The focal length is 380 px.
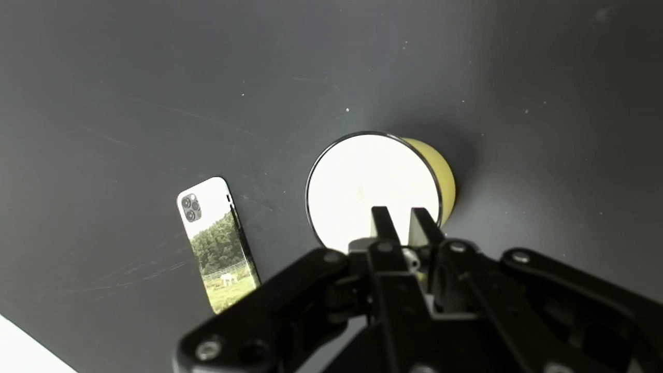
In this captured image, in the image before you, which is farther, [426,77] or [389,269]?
[426,77]

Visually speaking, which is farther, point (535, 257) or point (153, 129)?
point (153, 129)

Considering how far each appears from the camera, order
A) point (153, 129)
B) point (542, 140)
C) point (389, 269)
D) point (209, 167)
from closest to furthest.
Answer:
1. point (389, 269)
2. point (542, 140)
3. point (209, 167)
4. point (153, 129)

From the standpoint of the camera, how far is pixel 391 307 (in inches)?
3.56

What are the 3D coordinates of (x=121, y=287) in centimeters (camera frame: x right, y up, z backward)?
(-30.1, -14.1, -53.9)

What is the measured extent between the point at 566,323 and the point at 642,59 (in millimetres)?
233

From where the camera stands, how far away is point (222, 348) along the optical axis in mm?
83

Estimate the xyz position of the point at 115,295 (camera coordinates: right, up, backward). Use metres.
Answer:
(-0.314, -0.155, -0.548)

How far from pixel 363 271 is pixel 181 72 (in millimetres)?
398

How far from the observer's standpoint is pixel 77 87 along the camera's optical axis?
1.738 ft

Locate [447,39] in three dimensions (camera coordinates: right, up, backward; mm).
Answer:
(90, 118, -303)

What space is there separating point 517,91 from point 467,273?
0.743 ft

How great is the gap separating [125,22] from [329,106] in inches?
11.96

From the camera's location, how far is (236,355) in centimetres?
8.2

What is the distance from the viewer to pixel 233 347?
0.083 metres

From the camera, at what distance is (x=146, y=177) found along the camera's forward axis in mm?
486

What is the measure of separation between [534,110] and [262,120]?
9.81 inches

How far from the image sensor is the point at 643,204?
26.0 centimetres

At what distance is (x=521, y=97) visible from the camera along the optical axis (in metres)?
0.284

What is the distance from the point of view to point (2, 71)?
61.6cm

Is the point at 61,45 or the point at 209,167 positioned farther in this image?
the point at 61,45

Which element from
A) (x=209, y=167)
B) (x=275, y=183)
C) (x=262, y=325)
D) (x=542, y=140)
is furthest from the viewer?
(x=209, y=167)

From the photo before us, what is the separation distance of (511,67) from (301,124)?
7.40 inches
